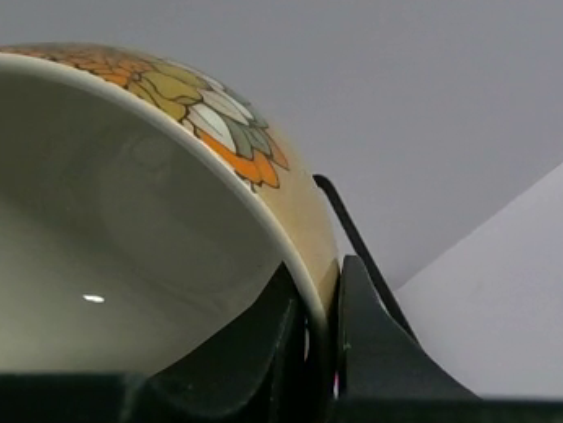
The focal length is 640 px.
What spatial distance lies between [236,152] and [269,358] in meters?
0.043

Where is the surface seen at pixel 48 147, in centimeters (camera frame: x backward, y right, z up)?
(-15.3, -5.4, 1.5)

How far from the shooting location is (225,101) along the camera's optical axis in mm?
131

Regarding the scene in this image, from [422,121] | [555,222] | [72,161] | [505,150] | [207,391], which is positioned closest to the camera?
[207,391]

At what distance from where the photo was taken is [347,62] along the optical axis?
449mm

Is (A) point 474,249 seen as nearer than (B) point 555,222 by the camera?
No

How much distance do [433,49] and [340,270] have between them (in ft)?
1.248

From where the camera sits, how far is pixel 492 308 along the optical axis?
718 mm

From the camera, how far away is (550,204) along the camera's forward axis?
0.701 meters

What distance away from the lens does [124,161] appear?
0.158 metres

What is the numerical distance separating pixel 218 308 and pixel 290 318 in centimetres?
6.9

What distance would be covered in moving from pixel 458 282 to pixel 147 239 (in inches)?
25.13

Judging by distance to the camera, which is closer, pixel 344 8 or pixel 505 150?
pixel 344 8

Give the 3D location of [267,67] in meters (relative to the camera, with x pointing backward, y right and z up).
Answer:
(-0.426, -0.009, 0.096)

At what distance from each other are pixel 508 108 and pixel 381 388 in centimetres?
58.5

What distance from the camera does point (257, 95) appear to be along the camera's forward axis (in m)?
0.443

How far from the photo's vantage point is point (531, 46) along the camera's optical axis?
1.680ft

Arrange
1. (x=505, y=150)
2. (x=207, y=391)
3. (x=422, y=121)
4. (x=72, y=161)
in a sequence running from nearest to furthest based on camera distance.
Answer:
1. (x=207, y=391)
2. (x=72, y=161)
3. (x=422, y=121)
4. (x=505, y=150)

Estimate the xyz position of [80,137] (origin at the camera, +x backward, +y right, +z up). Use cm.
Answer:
(-15.2, -4.6, 1.7)

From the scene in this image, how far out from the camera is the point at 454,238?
750mm

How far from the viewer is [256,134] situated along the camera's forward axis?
0.426 feet

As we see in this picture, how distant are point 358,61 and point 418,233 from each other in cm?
30.4

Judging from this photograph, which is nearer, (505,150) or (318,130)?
(318,130)
